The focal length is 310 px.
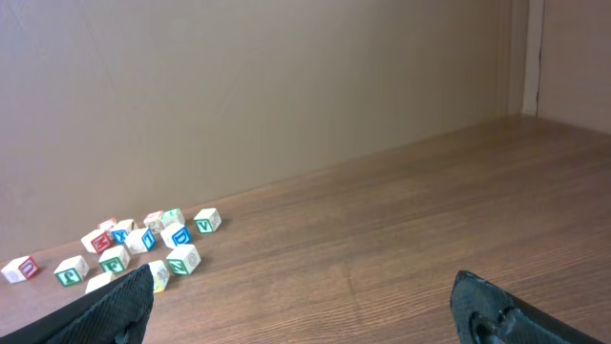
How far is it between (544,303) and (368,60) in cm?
45.7

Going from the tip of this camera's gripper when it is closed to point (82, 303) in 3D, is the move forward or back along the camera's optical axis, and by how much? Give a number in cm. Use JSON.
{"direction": "back", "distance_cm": 2.6}

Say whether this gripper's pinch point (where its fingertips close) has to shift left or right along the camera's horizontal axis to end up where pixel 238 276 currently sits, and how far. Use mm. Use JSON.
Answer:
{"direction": "left", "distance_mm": 84}

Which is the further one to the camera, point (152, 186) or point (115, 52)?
point (152, 186)

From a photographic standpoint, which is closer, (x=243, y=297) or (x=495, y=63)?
(x=243, y=297)

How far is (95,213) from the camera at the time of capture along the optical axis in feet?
2.037

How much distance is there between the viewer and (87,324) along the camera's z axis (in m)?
0.067

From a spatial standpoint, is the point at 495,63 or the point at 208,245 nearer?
the point at 208,245

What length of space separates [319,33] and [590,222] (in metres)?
0.469

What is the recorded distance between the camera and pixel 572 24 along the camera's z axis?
520 mm

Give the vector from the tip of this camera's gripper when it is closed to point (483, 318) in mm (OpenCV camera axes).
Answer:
(47, 3, -16)

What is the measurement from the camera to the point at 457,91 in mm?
624

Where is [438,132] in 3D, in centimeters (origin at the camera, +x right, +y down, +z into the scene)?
(28.8, -8.2, 65.2)

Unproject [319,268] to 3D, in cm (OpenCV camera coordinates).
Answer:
(2.1, 12.0, 38.0)

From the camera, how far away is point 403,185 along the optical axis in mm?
506

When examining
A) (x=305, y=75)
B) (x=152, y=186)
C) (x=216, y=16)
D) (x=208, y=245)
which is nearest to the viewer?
(x=208, y=245)

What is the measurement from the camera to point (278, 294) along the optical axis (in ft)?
1.175

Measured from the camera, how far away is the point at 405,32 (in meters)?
0.569

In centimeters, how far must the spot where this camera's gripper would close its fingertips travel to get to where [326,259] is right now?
30.9

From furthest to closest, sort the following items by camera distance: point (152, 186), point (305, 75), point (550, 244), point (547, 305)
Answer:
point (152, 186) > point (305, 75) > point (550, 244) > point (547, 305)

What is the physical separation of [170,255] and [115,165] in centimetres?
26.9

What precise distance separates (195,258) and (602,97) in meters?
0.695

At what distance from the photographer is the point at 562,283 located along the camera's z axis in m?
0.284

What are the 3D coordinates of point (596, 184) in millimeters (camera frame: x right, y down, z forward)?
(378, 17, 394)

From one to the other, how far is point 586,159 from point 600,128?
4.77 inches

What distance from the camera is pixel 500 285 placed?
0.298 meters

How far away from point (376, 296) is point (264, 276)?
14.2cm
